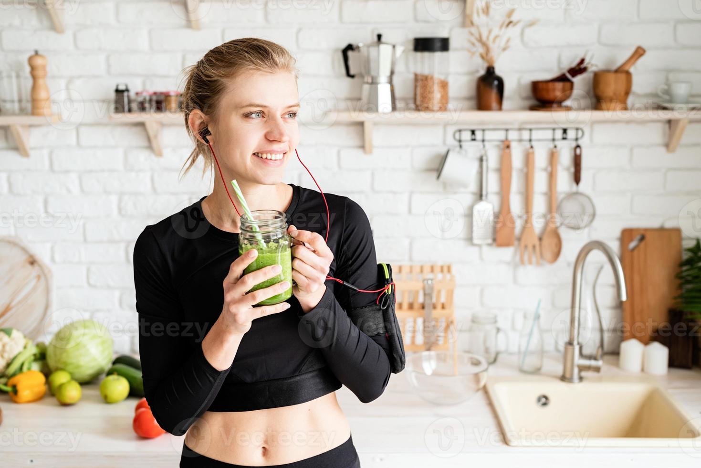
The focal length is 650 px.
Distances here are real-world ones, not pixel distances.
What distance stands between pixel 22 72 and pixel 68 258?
0.59 metres

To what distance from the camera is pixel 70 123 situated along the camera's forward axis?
79.8 inches

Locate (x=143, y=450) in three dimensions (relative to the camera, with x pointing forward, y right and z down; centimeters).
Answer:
(153, -49, 51)

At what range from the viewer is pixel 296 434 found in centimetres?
114

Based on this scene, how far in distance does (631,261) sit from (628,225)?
0.11m

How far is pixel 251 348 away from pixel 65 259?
1235 millimetres

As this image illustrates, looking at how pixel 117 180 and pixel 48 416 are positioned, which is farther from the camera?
pixel 117 180

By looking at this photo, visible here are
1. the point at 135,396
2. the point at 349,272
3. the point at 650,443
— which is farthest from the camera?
the point at 135,396

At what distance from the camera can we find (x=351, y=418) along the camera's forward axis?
5.49ft

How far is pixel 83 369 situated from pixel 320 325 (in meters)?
1.14

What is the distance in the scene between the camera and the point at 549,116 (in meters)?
1.89

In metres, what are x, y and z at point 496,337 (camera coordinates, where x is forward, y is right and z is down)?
(2.05, 0.46, 0.33)

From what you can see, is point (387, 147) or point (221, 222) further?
point (387, 147)

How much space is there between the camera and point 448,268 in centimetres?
204

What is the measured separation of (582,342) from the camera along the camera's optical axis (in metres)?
2.04

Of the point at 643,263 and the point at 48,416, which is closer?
the point at 48,416

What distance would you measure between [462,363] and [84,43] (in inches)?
58.9

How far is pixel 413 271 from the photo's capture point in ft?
6.68

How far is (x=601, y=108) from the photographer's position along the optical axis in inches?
74.8

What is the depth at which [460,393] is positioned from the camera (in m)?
1.74

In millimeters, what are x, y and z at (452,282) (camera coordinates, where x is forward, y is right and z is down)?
(1982, 310, 149)

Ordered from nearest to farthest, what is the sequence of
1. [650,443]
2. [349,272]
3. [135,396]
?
[349,272], [650,443], [135,396]

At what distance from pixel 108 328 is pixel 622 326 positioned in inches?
65.2
